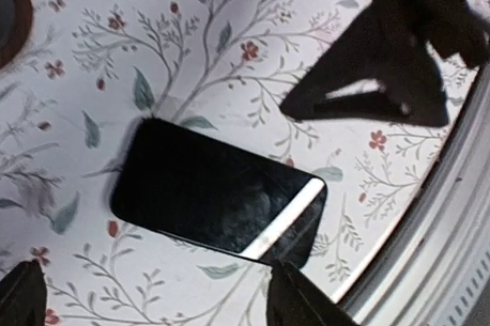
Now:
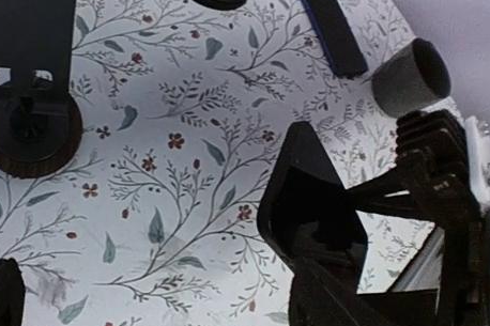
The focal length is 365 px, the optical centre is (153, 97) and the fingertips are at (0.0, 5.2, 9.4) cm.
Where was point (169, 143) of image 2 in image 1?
out of view
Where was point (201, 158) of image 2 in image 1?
[178, 0]
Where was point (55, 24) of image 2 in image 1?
out of view
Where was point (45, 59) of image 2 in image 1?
out of view
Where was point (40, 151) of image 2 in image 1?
out of view
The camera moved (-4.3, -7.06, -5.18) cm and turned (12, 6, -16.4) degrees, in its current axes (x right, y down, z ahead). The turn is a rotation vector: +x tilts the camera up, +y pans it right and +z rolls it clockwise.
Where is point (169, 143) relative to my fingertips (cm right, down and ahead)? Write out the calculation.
In image 1: out of view, so can't triangulate
Depth ≈ 34.0 cm
Right of the camera = (x - centre x) · depth / focal length = (169 - 153) · 34.0 / 365 = 1.5 cm
Down from the camera = (y - centre y) · depth / focal length = (143 - 97) · 34.0 / 365 = 4.3 cm
Offset = (right, down, depth) - fingertips = (1.5, 4.3, 34.0) - (0.0, 5.2, 9.4) = (1.5, -0.9, 24.6) cm
Between the fingers? no
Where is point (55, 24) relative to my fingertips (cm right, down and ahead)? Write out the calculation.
In image 1: out of view, so can't triangulate
Depth ≈ 22.5 cm
Right of the camera ≈ -6.3 cm
Down from the camera ≈ -4.7 cm
Offset = (right, down, depth) - fingertips = (-6.3, -4.7, 22.5) - (0.0, 5.2, 9.4) = (-6.3, -9.9, 13.1) cm
Between the fingers? no
